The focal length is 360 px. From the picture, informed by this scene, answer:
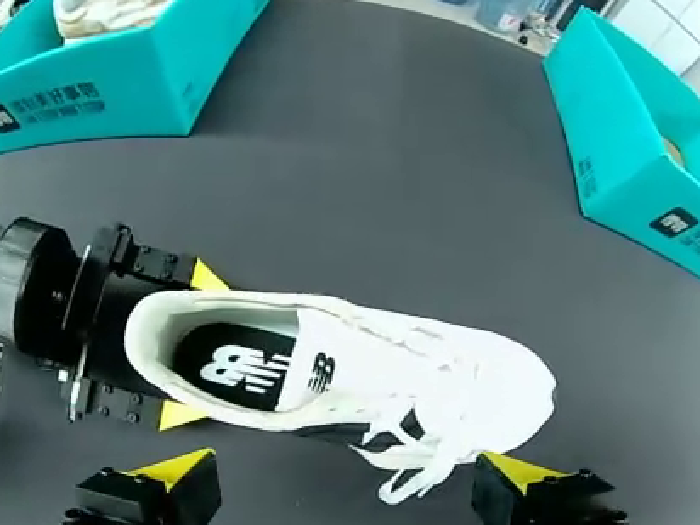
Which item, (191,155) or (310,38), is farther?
(310,38)

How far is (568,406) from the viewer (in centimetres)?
27.0

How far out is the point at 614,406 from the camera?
0.276 m

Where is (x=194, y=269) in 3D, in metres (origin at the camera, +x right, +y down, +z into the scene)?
(-0.104, 0.002, 0.224)

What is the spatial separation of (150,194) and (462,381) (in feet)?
1.001

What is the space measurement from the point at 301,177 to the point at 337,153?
43mm

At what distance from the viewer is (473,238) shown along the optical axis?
0.315 m

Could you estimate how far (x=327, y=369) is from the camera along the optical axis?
0.517 feet

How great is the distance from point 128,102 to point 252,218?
0.179 metres

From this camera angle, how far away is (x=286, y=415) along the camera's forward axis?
159mm

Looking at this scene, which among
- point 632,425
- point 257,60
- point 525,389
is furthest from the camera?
point 257,60

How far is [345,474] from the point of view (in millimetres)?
233

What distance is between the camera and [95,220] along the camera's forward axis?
281mm

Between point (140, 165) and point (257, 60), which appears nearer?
point (140, 165)

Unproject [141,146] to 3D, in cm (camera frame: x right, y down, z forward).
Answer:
(-21.2, -13.0, 31.4)

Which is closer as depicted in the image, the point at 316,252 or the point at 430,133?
the point at 316,252

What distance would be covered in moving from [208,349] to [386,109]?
0.963 feet

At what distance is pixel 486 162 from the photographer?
35.0 centimetres

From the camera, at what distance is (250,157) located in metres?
0.318

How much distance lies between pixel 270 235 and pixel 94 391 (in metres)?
0.183

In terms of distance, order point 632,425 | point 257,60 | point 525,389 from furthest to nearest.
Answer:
point 257,60 → point 632,425 → point 525,389

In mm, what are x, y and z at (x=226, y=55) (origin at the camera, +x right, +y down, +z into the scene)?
(-141, -252, 354)

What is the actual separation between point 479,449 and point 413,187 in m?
0.230
